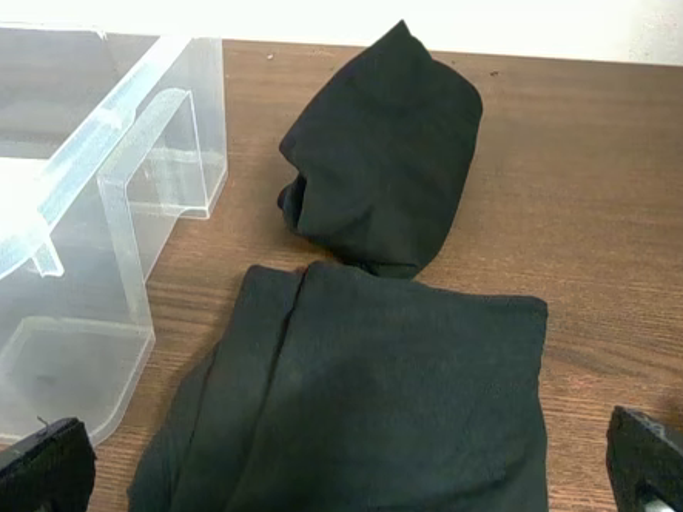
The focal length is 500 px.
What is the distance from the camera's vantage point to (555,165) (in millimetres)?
406

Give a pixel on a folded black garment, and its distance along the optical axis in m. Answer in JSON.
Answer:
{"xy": [364, 403], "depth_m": 0.228}

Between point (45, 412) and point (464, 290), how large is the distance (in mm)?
229

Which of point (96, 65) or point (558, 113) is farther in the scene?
point (558, 113)

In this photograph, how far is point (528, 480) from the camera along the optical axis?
21.8 centimetres

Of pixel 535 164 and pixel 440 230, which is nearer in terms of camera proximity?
pixel 440 230

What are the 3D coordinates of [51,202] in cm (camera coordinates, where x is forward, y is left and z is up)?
(16.3, 9.6, 1.8)

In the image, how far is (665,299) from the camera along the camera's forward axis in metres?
0.31

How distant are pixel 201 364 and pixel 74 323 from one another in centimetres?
6.5

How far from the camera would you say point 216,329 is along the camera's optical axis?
0.28 meters

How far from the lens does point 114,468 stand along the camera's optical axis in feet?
0.73

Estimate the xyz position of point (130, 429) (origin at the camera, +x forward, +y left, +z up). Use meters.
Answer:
(0.236, 0.101, -0.083)

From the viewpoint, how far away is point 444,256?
0.33m

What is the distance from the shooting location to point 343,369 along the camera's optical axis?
0.778 feet

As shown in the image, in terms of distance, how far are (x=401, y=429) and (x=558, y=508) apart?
7.6 centimetres

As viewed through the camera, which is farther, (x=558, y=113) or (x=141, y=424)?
(x=558, y=113)

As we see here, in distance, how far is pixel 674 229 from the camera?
1.162ft

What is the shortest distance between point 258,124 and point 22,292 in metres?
0.30
